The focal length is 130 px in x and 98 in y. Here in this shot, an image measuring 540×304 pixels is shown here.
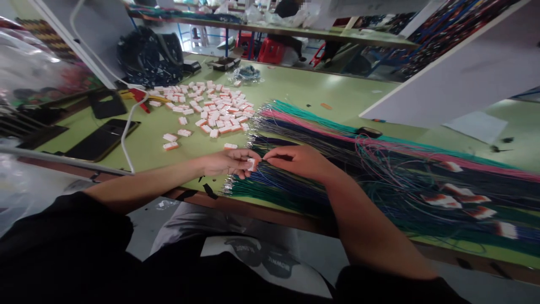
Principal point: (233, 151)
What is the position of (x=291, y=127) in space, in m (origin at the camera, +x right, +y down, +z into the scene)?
(0.171, -0.093, 0.391)

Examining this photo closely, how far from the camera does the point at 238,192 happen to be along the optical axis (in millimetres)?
273

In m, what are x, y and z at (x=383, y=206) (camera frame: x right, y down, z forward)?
(0.293, 0.144, 0.261)

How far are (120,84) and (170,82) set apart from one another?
0.579 feet

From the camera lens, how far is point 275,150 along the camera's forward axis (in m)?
0.230

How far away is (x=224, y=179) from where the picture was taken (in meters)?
0.286

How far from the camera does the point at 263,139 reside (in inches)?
13.75

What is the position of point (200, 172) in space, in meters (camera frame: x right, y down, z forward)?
(-0.064, 0.055, 0.256)

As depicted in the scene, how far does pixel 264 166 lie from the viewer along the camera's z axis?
31.0cm

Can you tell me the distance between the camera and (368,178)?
0.285 metres

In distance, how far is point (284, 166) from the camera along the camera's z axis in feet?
0.711

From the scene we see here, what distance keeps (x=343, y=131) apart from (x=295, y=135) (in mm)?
167

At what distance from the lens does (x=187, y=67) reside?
566 mm

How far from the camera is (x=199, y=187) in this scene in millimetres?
276
